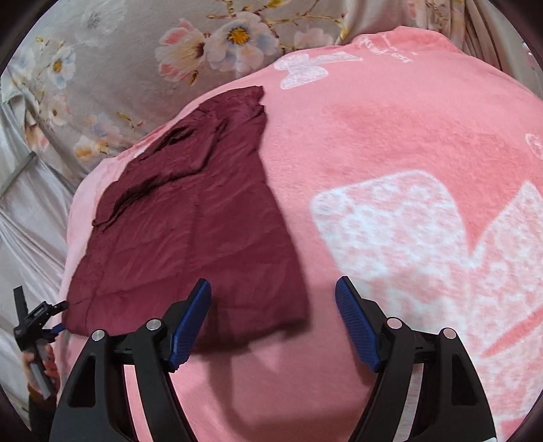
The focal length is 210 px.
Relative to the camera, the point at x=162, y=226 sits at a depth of 22.6cm.
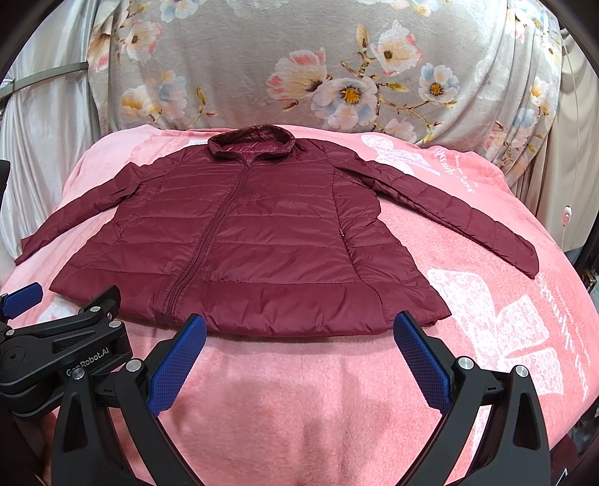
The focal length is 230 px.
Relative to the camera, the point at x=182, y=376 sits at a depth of 7.8cm.
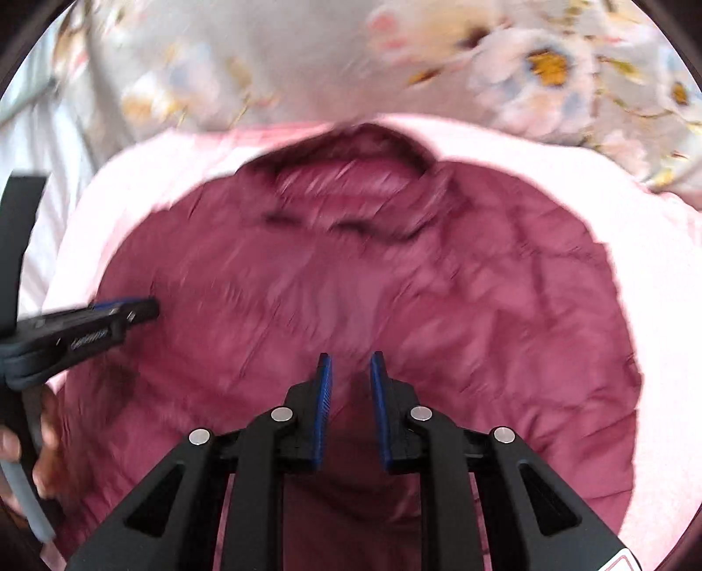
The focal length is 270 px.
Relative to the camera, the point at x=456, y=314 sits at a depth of 16.2cm.
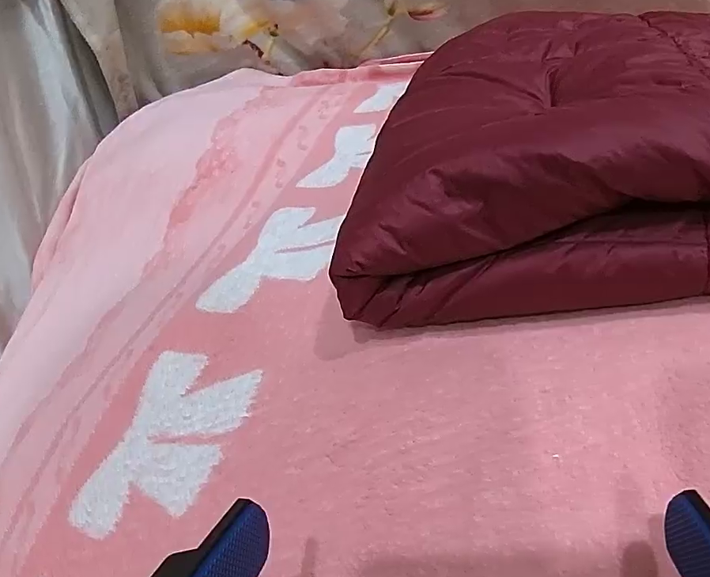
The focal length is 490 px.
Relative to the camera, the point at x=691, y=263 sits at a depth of 15.0cm.
